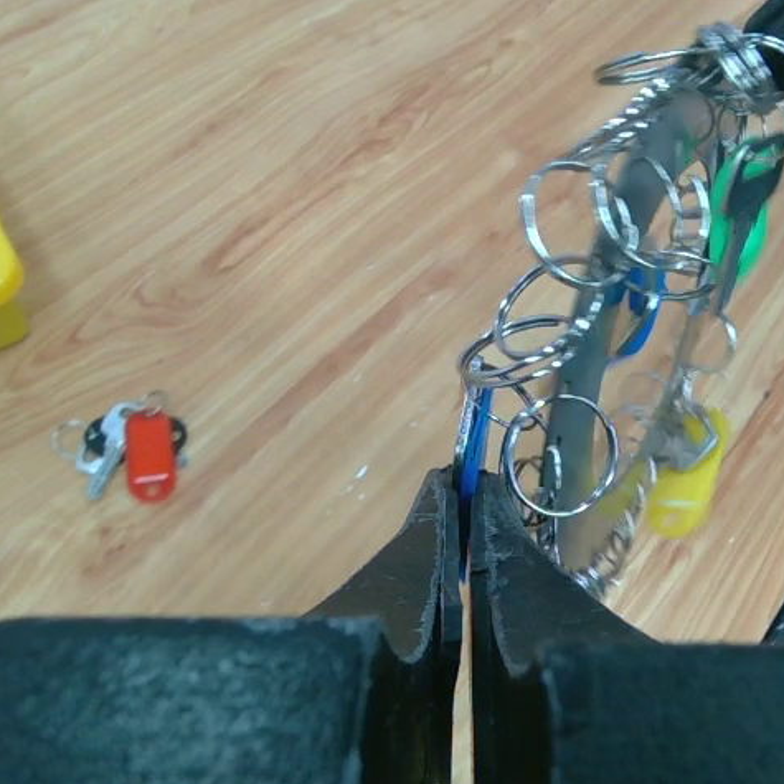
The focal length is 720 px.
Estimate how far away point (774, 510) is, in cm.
39.8
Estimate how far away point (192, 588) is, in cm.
33.4
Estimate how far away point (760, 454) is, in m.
0.41
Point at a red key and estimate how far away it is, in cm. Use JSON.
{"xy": [151, 461], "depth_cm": 34.8}
